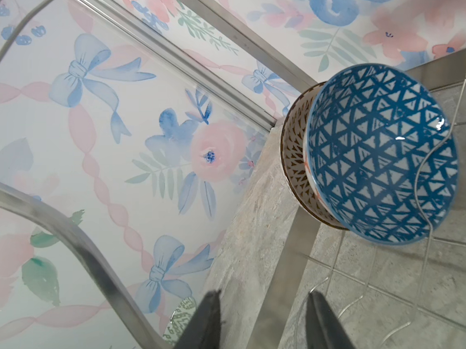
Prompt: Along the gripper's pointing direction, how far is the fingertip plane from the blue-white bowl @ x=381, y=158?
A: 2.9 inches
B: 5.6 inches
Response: B: 5.6 inches

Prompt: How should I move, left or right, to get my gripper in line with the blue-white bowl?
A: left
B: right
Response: B: right

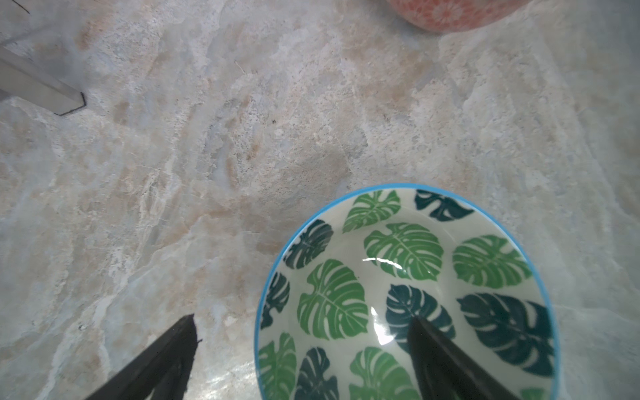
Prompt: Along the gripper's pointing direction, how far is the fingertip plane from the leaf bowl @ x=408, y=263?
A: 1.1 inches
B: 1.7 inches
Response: B: 1.7 inches

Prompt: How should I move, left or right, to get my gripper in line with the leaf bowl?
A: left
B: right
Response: B: right

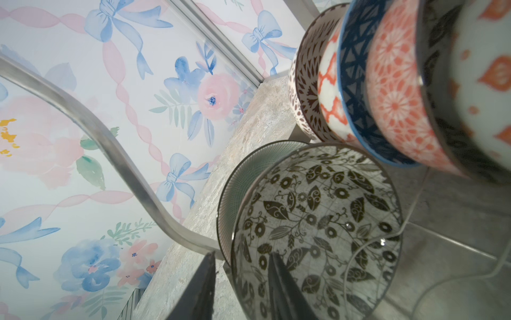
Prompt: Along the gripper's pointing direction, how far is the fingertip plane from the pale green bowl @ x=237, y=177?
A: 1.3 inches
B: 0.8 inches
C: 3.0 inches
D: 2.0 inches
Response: D: 2.0 inches

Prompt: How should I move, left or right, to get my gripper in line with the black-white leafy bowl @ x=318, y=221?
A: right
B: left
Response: A: right

